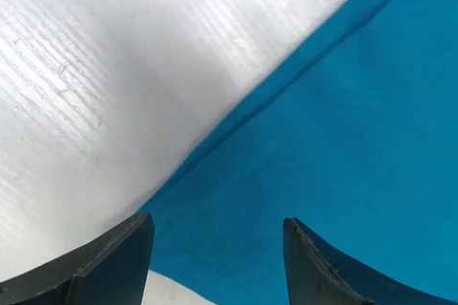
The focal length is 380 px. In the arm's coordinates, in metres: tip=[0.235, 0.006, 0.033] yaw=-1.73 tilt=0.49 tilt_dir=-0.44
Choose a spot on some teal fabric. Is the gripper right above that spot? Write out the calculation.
Teal fabric: at (388, 137)
Going straight down, the gripper lands at: (210, 194)
Gap right in the image: about 0.084 m
Gap up in the image: about 0.025 m
Image right, in the arm's axes = (cos(yaw), sin(yaw)) = (cos(-1.73), sin(-1.73)) = (-0.159, -0.987)
Image up, in the arm's axes = (-sin(yaw), cos(yaw)) = (0.987, -0.159)
Move = gap right * image right + gap up * image up = 0.084 * (-0.159, -0.987) + 0.025 * (0.987, -0.159) = (0.011, -0.087) m
New position = tip + move = (0.235, 0.006) + (0.011, -0.087) = (0.246, -0.081) m
Length of the move = sqrt(0.011^2 + (-0.087)^2) = 0.088 m
Lined up (within 0.02 m)? 0.088 >= 0.02, so no
